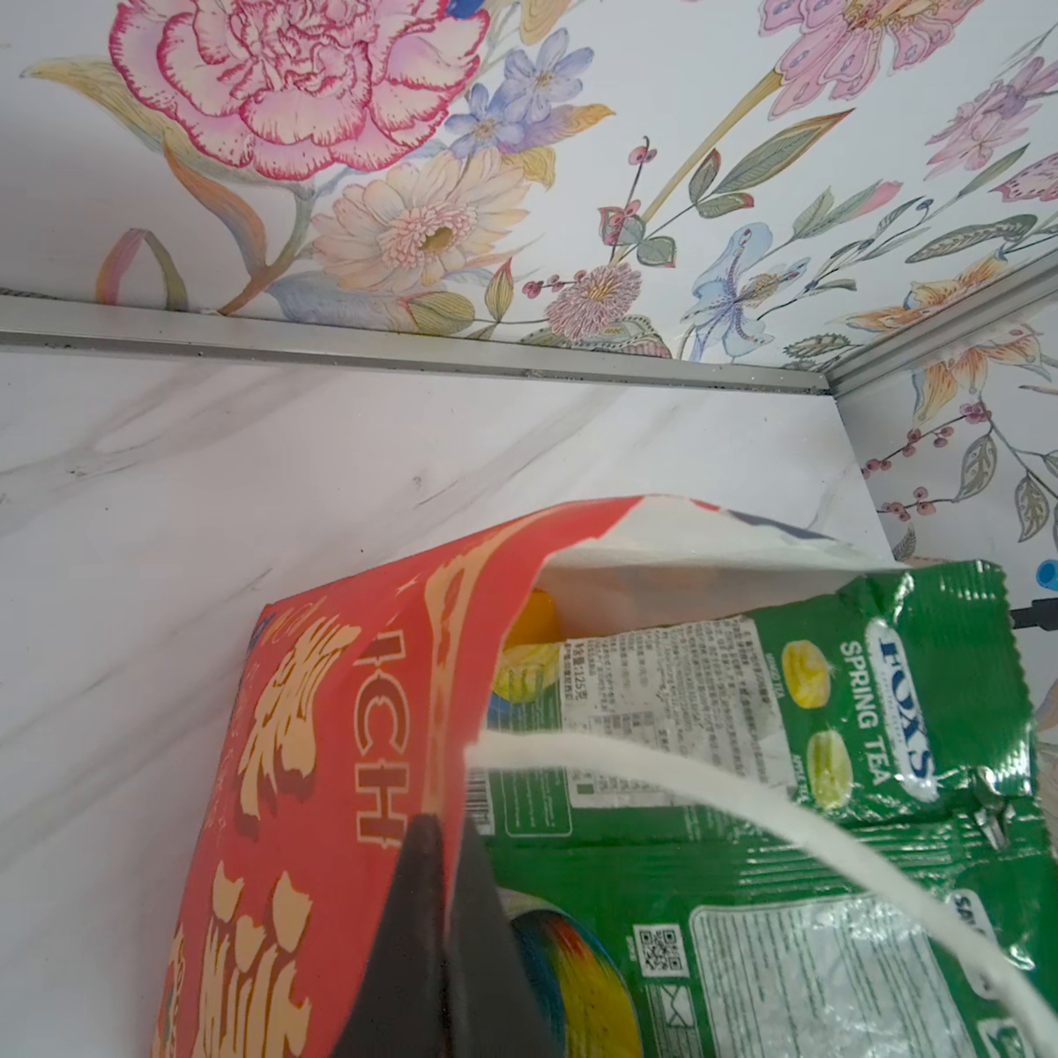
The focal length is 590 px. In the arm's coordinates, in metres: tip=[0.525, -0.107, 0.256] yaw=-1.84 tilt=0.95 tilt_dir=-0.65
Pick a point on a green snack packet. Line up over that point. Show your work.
Green snack packet: pixel (868, 732)
Spot straight below the gripper: (210, 805)
Error right in the image ≈ 0.135 m
Error up in the image ≈ 0.022 m
Image right, in the arm's axes = (cos(yaw), sin(yaw)) = (cos(-1.84), sin(-1.84)) = (-0.266, -0.964)
Image up, in the arm's axes = (-sin(yaw), cos(yaw)) = (0.964, -0.266)
Move = error right · image right + error up · image up = 0.135 · (-0.266, -0.964) + 0.022 · (0.964, -0.266) = (-0.015, -0.136) m
New position = tip + move = (0.525, -0.107) + (-0.015, -0.136) = (0.510, -0.243) m
Distance to move = √((-0.015)² + (-0.136)²) = 0.137 m
Already lined up (within 0.02 m)? 0.137 ≥ 0.02, so no
